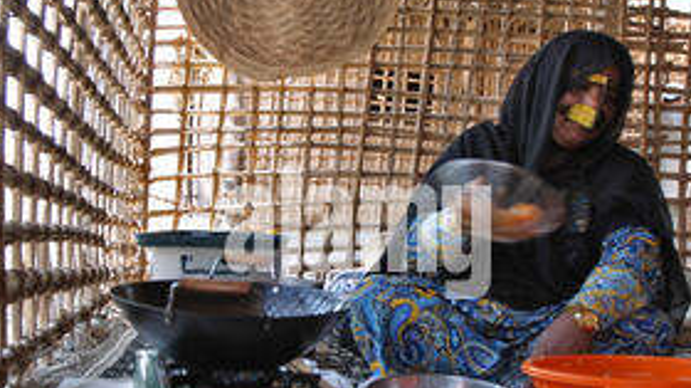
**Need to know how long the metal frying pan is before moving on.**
0.33 m

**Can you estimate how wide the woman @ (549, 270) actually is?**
0.72 m

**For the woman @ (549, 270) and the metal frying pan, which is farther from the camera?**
the woman

